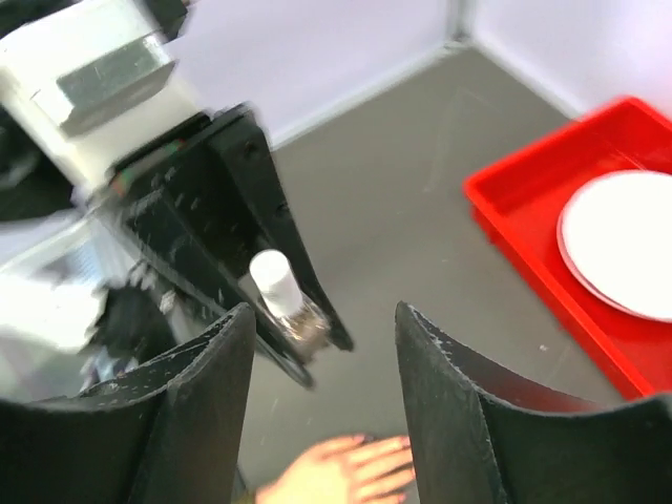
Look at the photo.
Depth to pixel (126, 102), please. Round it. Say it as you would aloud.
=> fourteen centimetres
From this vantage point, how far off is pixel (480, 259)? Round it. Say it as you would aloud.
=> fifty-eight centimetres
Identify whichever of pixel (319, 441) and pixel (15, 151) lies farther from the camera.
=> pixel (319, 441)
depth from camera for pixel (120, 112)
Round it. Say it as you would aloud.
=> fifteen centimetres
